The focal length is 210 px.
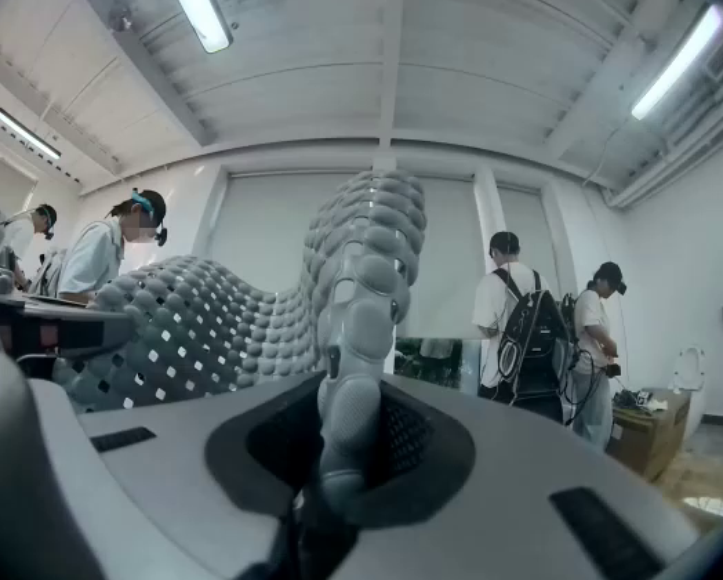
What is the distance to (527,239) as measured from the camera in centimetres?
170.5

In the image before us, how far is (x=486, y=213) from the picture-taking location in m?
1.639

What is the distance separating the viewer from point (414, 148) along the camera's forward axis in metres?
1.642

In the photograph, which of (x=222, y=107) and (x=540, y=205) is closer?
(x=222, y=107)

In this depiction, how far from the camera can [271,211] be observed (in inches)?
68.60

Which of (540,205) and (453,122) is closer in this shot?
(453,122)

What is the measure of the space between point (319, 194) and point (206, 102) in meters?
1.471

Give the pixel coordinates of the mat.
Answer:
(188, 312)

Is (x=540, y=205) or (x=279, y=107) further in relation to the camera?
(x=540, y=205)

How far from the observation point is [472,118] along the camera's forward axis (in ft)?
4.580

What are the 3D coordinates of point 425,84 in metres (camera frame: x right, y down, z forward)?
(0.540, -1.621, 1.190)

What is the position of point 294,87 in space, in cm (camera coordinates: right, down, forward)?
(-54.4, -166.5, 122.3)

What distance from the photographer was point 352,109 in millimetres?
1438

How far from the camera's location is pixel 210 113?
1.321 meters

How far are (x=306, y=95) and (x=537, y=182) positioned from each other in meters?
2.463

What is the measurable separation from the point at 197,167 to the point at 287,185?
113.5 centimetres

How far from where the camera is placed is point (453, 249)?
1.673m

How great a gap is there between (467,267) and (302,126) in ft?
6.350
